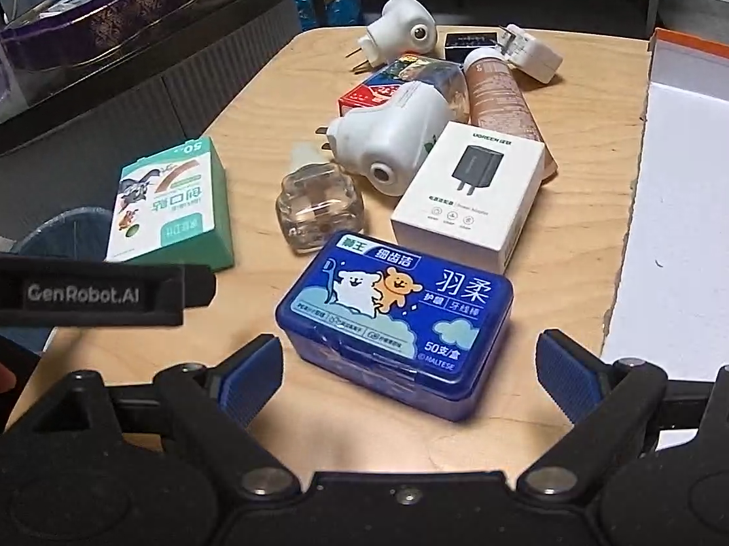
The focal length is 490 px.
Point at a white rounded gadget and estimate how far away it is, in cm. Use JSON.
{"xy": [381, 143], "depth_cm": 25.1}
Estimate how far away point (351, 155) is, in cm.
26.4
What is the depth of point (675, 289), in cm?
22.2
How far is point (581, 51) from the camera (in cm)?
42.1
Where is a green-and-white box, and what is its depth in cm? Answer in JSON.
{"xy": [171, 204], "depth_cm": 24.9}
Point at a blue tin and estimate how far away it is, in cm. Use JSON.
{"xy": [411, 325], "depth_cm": 18.0}
